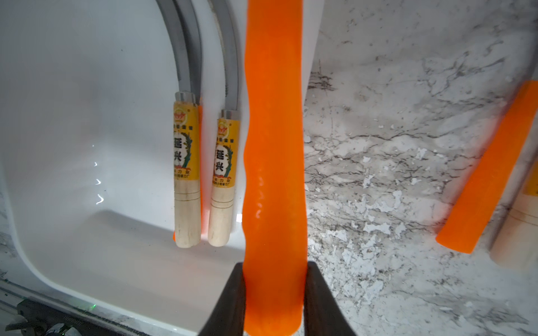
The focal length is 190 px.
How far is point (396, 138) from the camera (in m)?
0.178
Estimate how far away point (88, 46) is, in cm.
19.5
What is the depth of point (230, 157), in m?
0.184
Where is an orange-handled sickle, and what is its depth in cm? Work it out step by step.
Position in the image: (275, 204)
Edges: (245, 168), (303, 167)
Apparent span = √((303 - 245)² + (168 - 167)²) = 58 px
Physical span ≈ 2.7 cm
Distance from the camera = focal length × physical span / apparent span = 190 × 2.7 / 58 = 8.8 cm
